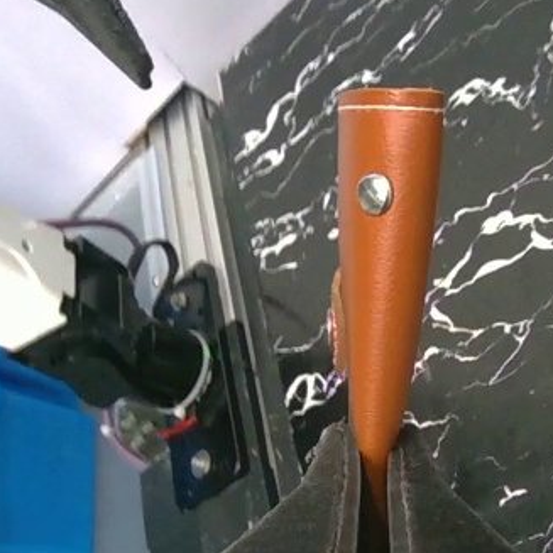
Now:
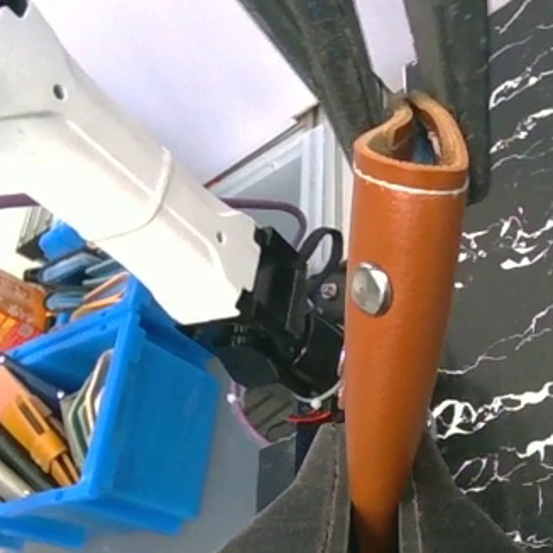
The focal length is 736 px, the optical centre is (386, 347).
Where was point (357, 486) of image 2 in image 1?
on the gripper
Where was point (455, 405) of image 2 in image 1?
[307, 378]
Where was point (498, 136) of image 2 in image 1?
[308, 116]
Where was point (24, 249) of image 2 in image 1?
out of view
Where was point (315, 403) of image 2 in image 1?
[179, 412]
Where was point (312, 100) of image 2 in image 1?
[138, 125]
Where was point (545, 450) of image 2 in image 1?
hidden
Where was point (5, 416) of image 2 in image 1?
out of view
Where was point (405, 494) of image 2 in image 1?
on the gripper
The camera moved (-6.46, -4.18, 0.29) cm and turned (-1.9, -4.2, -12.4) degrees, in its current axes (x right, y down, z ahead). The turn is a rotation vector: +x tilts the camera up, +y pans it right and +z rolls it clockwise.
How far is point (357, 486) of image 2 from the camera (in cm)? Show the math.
Same point in image 1: it moves with the camera, so can't triangulate
Depth by eye ≈ 10.2 cm
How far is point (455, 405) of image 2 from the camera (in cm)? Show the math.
Same point in image 1: (307, 378)
Lens distortion: small
Without the rotation = (307, 378) rotated by (1.9, 4.2, 12.4) degrees = (359, 342)
Disparity in x = 359 - 455 = -96 px
Pixels from centre = 359 - 386 = -27 px
Depth = (focal length · move right - pixels from centre · move ahead) / disparity = (736 · (-6.46) - (-27) · 0.29) / (-96) = (-4754.56 - (-7.83)) / (-96) = -4746.73 / (-96) = 49.4 cm
